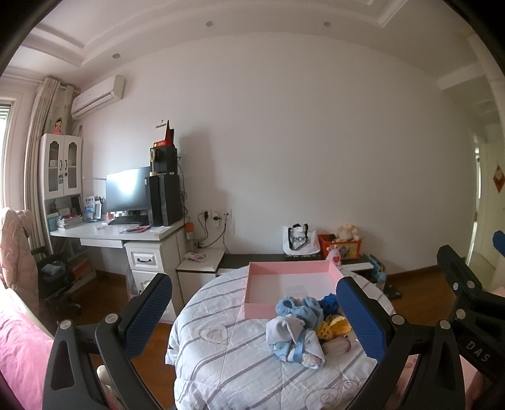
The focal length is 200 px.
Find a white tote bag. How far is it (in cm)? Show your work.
Location: (299, 241)
Edge pixels: (283, 240), (317, 239)
Size in pixels = sqrt((317 - 283)**2 + (240 - 239)**2) = 34 px
Real size ~ 30.7 cm
Distance = focal length * real size / size in pixels = 200 * 30.7 / 34 = 180.6 cm
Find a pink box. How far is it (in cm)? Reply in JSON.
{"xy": [270, 281], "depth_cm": 66.3}
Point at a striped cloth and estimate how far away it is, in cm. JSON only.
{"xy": [218, 352], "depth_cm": 34.5}
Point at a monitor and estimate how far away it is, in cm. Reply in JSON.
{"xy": [125, 187], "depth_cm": 178.2}
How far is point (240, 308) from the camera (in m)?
0.49
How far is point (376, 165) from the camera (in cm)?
170.9
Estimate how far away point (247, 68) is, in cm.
158.0
